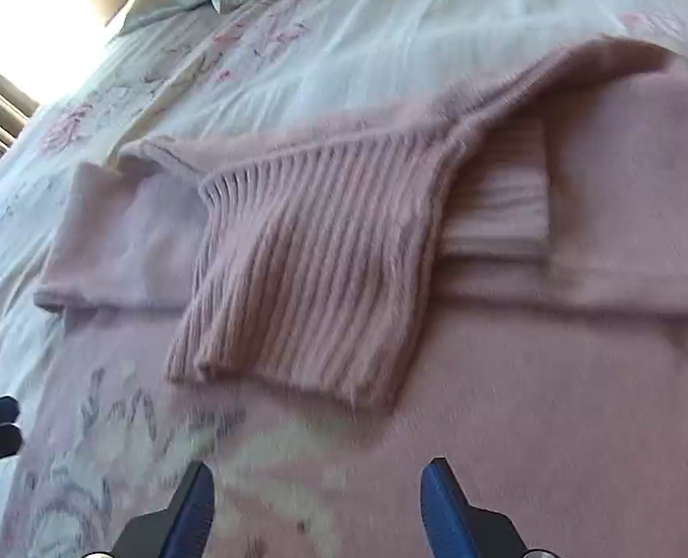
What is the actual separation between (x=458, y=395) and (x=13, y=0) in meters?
1.730

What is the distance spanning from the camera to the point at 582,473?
0.161 meters

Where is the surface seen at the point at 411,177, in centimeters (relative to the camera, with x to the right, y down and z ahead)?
(3.3, -5.0, 23.9)

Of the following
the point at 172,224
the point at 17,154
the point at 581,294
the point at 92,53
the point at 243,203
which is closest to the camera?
the point at 581,294

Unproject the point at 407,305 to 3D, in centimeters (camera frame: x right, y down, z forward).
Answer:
(2.8, 1.2, 21.8)

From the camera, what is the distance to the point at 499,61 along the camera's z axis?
28.6cm

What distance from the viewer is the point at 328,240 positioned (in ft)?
0.811

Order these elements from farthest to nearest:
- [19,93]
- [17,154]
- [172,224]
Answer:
[19,93]
[17,154]
[172,224]

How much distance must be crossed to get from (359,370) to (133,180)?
309 millimetres

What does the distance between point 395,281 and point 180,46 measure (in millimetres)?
582

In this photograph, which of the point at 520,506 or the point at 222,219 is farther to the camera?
the point at 222,219

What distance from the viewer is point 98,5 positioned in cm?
148.6

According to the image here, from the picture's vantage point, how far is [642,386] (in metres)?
0.168

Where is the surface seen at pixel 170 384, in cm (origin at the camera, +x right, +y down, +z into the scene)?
(-10.2, 6.1, 27.2)

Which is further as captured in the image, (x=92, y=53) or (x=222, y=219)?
(x=92, y=53)

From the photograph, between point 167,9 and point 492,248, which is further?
point 167,9

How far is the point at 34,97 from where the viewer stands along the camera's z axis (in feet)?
3.845

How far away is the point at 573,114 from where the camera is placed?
23.7 centimetres

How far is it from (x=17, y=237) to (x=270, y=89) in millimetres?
336

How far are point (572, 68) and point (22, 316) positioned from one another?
48.6 centimetres

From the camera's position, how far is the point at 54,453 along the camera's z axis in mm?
283

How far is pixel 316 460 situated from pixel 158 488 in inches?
3.89

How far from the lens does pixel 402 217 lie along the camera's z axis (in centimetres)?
23.0
